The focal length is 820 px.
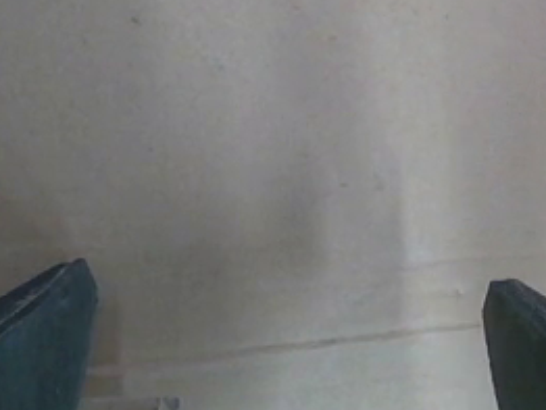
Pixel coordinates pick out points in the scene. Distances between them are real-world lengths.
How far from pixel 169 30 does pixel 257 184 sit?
0.036 m

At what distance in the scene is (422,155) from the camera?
0.632 ft

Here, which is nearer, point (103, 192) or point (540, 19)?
point (103, 192)

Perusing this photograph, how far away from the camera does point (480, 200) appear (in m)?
0.203

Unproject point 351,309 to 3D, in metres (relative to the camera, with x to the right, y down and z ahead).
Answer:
(0.018, 0.023, 0.185)

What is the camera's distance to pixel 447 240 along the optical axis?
198 millimetres

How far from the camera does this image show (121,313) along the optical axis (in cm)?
15.7

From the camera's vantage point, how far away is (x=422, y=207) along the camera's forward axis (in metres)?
0.194

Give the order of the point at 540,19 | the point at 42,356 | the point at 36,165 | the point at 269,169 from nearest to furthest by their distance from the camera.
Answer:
1. the point at 42,356
2. the point at 36,165
3. the point at 269,169
4. the point at 540,19

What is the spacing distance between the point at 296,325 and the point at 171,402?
0.105ft

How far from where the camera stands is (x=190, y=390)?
16.6 cm

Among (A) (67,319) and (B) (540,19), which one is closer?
(A) (67,319)

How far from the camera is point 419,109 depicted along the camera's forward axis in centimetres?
19.1

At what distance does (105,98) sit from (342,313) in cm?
7.2

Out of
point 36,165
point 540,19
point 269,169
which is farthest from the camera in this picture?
point 540,19

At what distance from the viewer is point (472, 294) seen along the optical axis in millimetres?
203

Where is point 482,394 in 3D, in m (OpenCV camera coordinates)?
(0.053, 0.048, 0.207)

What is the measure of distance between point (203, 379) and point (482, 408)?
0.264ft

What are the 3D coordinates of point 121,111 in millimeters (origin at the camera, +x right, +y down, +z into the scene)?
(-29, -18, 154)

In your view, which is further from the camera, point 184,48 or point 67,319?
point 184,48

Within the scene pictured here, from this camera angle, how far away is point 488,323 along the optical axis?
147 millimetres
